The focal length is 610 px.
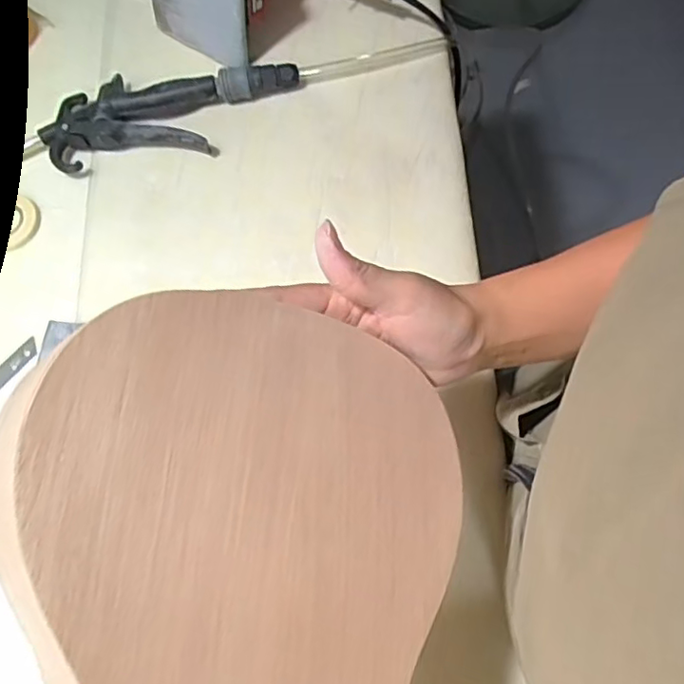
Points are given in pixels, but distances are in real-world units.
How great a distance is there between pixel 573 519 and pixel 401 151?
1.338 ft

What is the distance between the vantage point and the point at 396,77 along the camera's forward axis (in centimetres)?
56.2

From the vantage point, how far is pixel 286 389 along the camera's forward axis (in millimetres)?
257

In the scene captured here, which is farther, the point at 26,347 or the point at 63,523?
the point at 26,347

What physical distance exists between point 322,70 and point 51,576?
0.505 metres

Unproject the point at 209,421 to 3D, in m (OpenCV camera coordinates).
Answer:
(-0.051, 0.030, 0.232)

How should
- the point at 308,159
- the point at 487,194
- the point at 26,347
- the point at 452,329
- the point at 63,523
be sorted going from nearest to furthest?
the point at 63,523
the point at 452,329
the point at 26,347
the point at 308,159
the point at 487,194

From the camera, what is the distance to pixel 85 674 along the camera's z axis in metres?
0.186

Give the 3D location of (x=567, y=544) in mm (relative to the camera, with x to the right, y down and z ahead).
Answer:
(80, 72, 215)

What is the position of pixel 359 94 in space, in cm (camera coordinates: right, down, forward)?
(1.6, -22.9, 56.3)

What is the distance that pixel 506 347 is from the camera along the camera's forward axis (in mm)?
318

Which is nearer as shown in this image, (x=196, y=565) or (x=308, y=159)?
(x=196, y=565)

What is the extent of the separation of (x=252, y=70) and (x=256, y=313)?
38.3 centimetres

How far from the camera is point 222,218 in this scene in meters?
0.532

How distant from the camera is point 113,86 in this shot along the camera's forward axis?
1.813 feet

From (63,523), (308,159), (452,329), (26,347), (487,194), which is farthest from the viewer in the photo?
(487,194)

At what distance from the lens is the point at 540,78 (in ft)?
4.660

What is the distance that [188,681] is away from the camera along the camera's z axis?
0.672ft

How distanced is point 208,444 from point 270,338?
0.169ft

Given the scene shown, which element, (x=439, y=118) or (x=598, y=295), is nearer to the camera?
(x=598, y=295)

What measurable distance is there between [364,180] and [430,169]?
5.9 cm

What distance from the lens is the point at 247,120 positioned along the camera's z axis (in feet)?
1.817

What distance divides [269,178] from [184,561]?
1.296 ft
